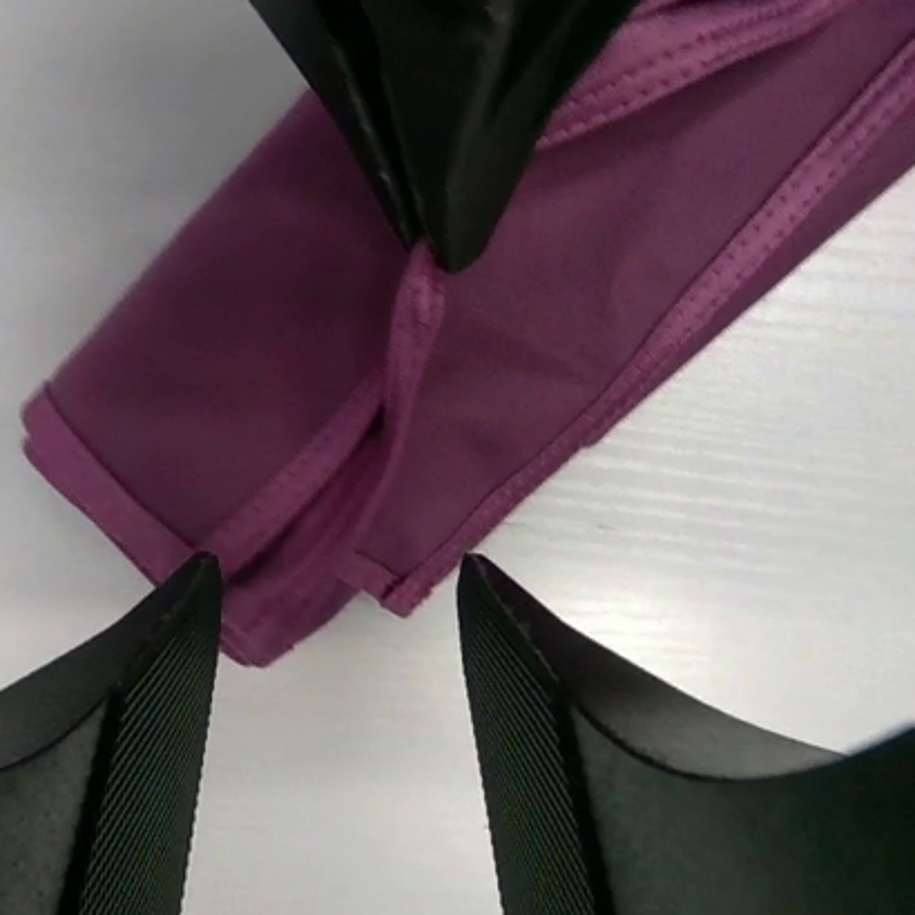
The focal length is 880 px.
The soft magenta-purple cloth napkin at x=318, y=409 lies roughly 4.4cm from the fingertips.
